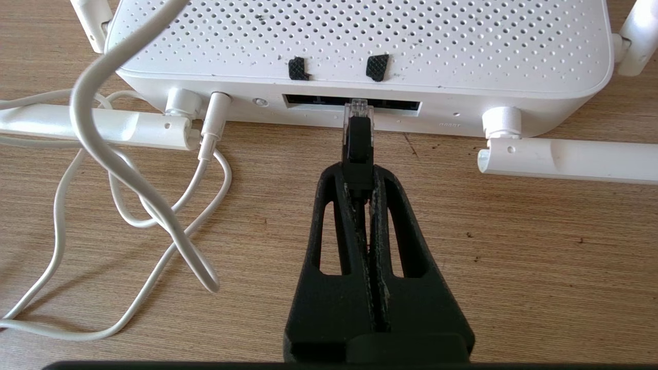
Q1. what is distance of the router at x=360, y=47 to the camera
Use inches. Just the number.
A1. 4.9

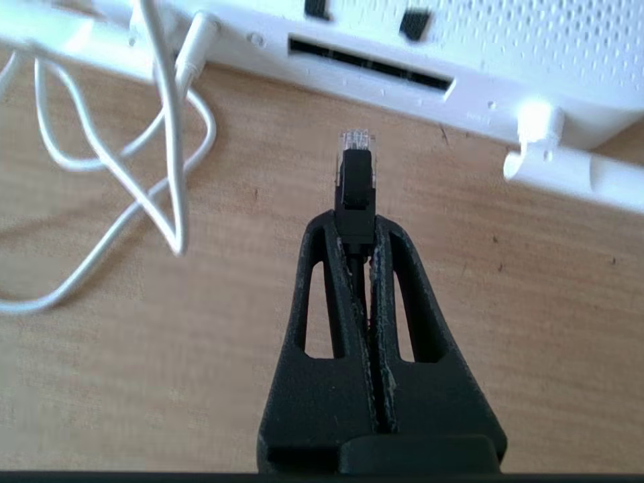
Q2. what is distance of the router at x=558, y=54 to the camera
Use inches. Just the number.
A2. 5.4

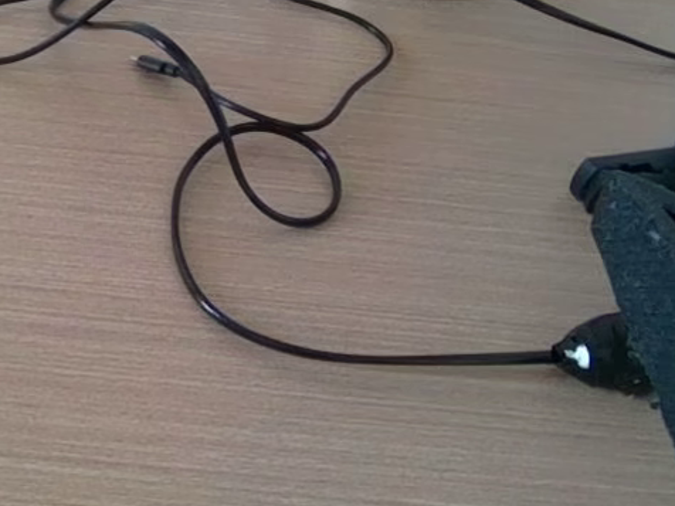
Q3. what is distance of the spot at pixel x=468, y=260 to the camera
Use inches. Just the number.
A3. 15.5

